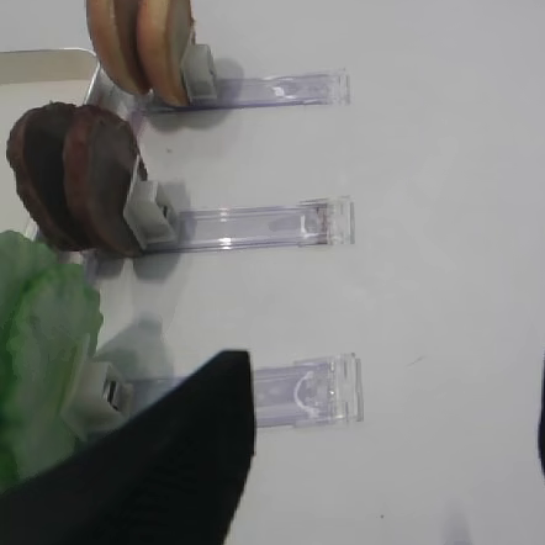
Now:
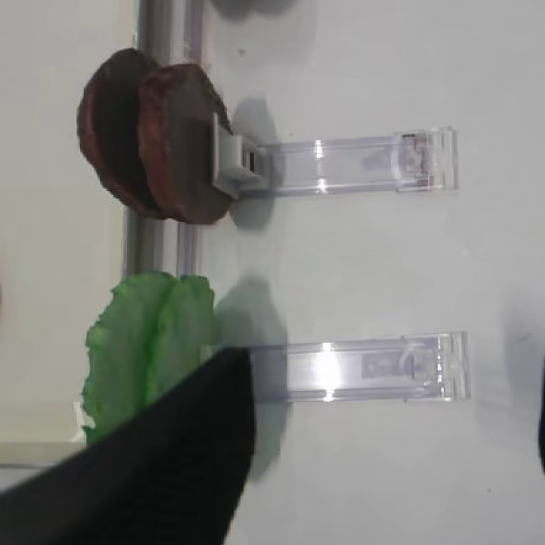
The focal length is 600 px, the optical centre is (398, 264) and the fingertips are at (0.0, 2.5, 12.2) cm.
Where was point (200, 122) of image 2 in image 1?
[121, 168]
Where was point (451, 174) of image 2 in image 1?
[348, 233]
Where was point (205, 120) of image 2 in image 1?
[126, 167]
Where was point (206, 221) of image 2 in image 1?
[114, 247]
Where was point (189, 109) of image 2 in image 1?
[112, 150]
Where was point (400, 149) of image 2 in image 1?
[303, 215]
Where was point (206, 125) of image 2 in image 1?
[126, 172]
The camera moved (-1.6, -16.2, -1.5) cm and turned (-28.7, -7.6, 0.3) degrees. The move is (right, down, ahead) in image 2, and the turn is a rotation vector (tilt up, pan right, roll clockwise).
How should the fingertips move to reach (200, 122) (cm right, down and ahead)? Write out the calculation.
Same point in image 1: (121, 168)
Lens distortion: small
Without the rotation = (121, 168) rotated by (28.7, 7.6, -0.3) degrees = (160, -182)
Shift in y = -182 − 122 = -304 px
Pixels from centre = -182 − 264 = -446 px
Depth = (focal length × move down − pixels from centre × move ahead) ÷ shift = (600 × (-16.2) − (-446) × (-1.5)) ÷ (-304) = (-9720 − 669) ÷ (-304) = -10389 ÷ (-304) = 34.2 cm
Right of the camera = (x − centre x) × depth ÷ focal length = (200 − 398) × 34.2 ÷ 600 = -11.3 cm
Down from the camera = (y − centre y) × depth ÷ focal length = (122 − 264) × 34.2 ÷ 600 = -8.1 cm
From the fingertips = (right, down, depth) − fingertips = (-11.3, -8.1, 34.2) − (0.0, 2.5, 12.2) = (-11.3, -10.6, 22.0) cm
Is that point where the fingertips would close? no
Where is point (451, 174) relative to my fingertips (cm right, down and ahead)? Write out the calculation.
Same point in image 1: (348, 233)
Lens distortion: small
Without the rotation = (348, 233) rotated by (28.7, 7.6, -0.3) degrees = (427, -106)
Shift in y = -106 − 174 = -280 px
Pixels from centre = -106 − 264 = -370 px
Depth = (focal length × move down − pixels from centre × move ahead) ÷ shift = (600 × (-16.2) − (-370) × (-1.5)) ÷ (-280) = (-9720 − 555) ÷ (-280) = -10275 ÷ (-280) = 36.7 cm
Right of the camera = (x − centre x) × depth ÷ focal length = (451 − 398) × 36.7 ÷ 600 = 3.2 cm
Down from the camera = (y − centre y) × depth ÷ focal length = (174 − 264) × 36.7 ÷ 600 = -5.5 cm
From the fingertips = (right, down, depth) − fingertips = (3.2, -5.5, 36.7) − (0.0, 2.5, 12.2) = (3.2, -8.0, 24.5) cm
Is that point where the fingertips would close? no
